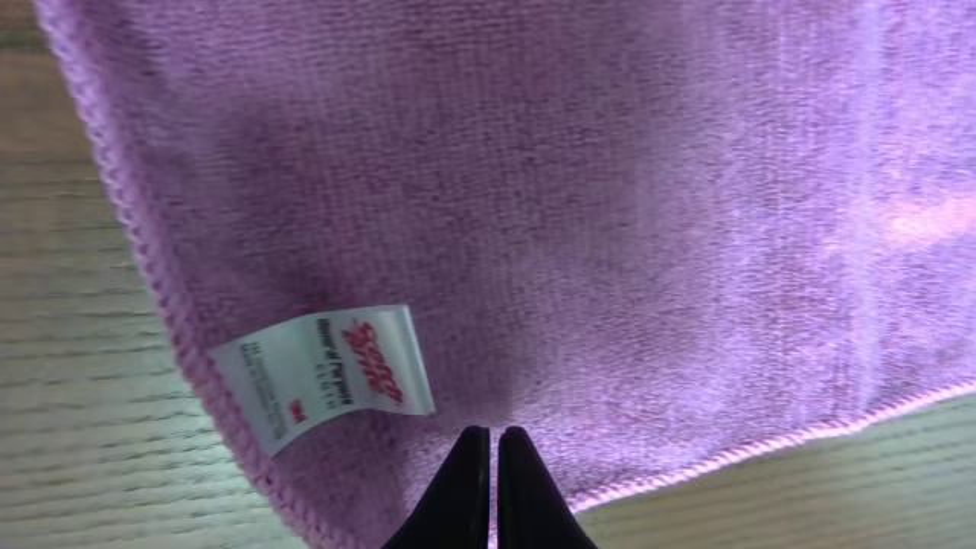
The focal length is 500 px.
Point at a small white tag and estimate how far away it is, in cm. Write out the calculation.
Position in the image: (327, 365)
Edges: (236, 399), (418, 351)
Size in pixels = √((418 − 236)² + (399 − 351)²) = 188 px
True size ≈ 3.5 cm
Depth = focal length × true size ÷ size in pixels = 500 × 3.5 ÷ 188 = 9.3 cm
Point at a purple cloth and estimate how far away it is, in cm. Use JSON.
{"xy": [645, 185], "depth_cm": 10.2}
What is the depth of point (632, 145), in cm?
9.9
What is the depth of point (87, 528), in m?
0.10
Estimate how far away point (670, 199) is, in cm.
10.4
